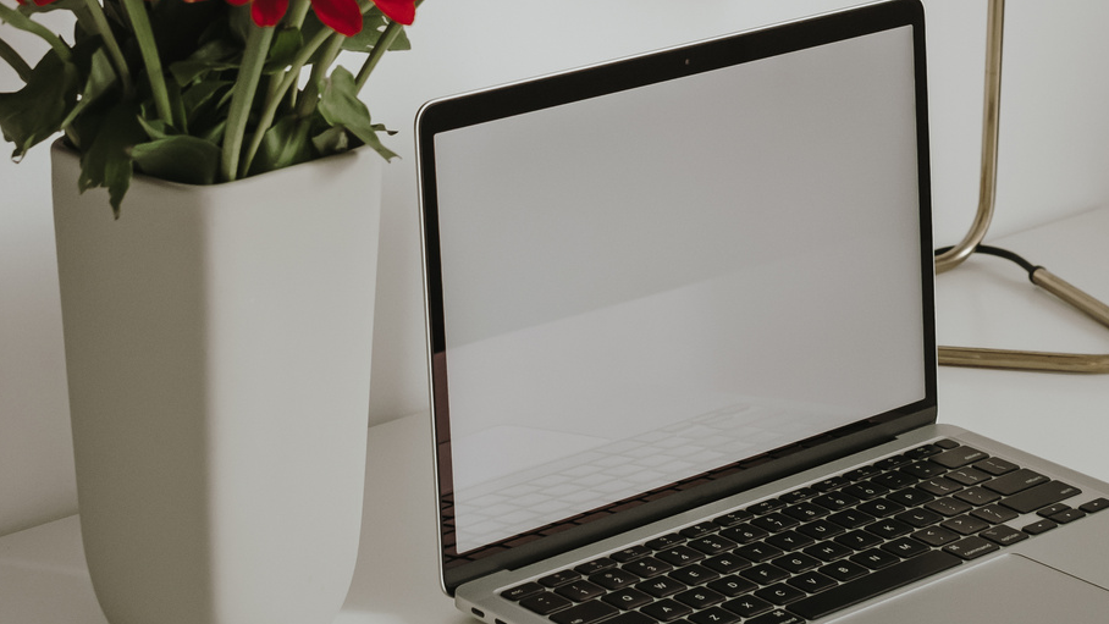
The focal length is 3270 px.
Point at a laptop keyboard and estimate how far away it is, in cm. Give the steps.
Location: (801, 555)
Edge pixels: (533, 614), (1108, 500)
Span in pixels = √((1108 - 533)² + (614 - 500)²) = 586 px
True span ≈ 25.4 cm
Depth = focal length × true span / span in pixels = 3270 × 25.4 / 586 = 141.7 cm
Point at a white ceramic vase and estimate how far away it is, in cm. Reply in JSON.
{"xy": [221, 407], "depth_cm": 128.8}
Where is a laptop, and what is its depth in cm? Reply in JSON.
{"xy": [754, 402], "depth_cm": 150.5}
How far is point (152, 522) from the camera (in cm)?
130.0
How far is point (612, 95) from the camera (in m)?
1.467
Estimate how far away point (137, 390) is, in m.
1.296
